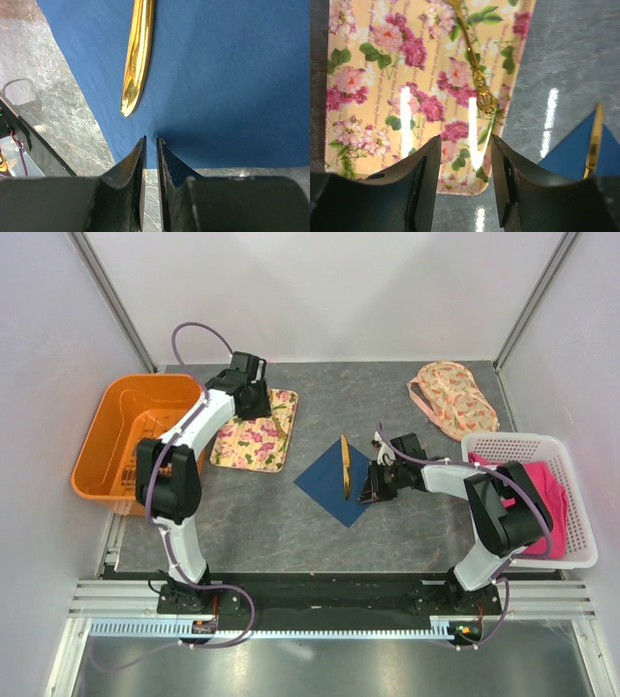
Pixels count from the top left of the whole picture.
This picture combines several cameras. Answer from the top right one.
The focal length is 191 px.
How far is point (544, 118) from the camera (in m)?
0.280
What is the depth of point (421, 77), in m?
0.233
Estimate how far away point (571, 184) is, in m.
0.041
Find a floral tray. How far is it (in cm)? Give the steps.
Location: (373, 97)
Edges: (326, 91), (511, 98)
Size in pixels = sqrt((511 - 326)^2 + (98 - 91)^2) = 185 px
Actual size: about 21.6 cm
Distance = focal length * actual size / size in pixels = 191 * 21.6 / 185 = 22.3 cm
